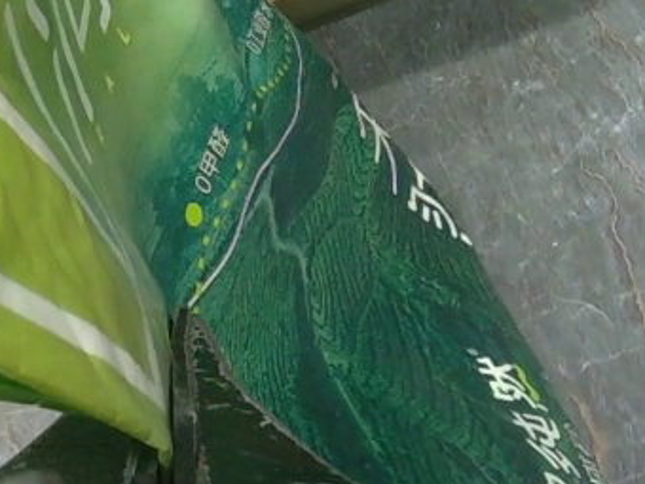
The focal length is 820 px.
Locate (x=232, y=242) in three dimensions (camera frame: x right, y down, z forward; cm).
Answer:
(-1.8, 0.0, 16.2)

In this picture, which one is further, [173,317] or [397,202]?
[397,202]

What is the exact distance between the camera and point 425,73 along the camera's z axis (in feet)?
1.048

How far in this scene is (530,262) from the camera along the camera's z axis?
310 millimetres

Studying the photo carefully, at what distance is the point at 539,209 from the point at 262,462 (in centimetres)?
24.0

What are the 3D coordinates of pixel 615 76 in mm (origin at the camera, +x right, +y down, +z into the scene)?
(95, -55, 291)

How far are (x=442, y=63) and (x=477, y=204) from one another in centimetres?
5.4

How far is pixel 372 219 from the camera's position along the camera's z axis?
213mm

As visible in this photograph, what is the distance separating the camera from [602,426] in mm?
304

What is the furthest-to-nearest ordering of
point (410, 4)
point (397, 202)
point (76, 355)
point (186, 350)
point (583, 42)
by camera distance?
point (410, 4) → point (583, 42) → point (397, 202) → point (186, 350) → point (76, 355)

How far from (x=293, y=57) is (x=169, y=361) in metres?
0.105

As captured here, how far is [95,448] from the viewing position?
0.084m

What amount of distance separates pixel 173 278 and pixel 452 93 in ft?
0.647

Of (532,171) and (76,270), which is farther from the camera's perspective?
(532,171)

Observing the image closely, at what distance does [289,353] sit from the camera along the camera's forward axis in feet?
0.556

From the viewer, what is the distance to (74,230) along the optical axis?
0.096m

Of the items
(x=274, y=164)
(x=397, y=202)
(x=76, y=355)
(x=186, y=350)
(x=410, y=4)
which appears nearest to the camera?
(x=76, y=355)

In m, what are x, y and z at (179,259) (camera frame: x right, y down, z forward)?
(-0.026, 0.003, 0.145)

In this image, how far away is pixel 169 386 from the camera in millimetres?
105

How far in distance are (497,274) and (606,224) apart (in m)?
0.040

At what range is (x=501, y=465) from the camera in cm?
19.8

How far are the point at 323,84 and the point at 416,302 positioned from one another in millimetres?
60

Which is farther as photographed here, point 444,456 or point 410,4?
point 410,4
